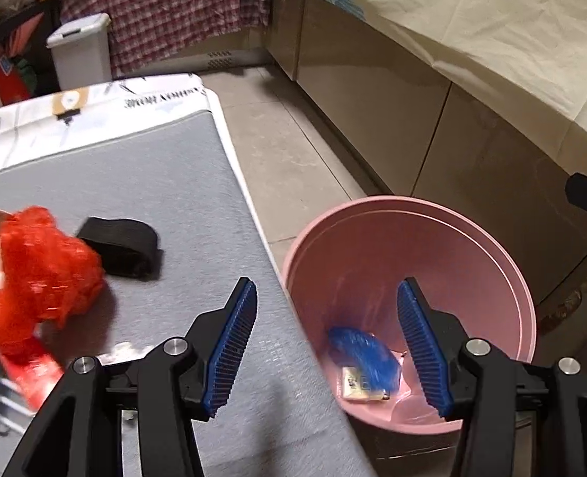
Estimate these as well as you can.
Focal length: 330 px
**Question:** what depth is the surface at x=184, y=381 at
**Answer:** roughly 7.4 cm

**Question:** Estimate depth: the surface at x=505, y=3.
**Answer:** roughly 21.5 cm

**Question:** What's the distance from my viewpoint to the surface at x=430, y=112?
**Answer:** roughly 45.2 cm

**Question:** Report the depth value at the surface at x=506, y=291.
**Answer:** roughly 29.3 cm

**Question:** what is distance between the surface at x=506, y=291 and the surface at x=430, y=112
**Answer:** roughly 30.4 cm

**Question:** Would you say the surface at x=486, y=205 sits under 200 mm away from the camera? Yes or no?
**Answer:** no

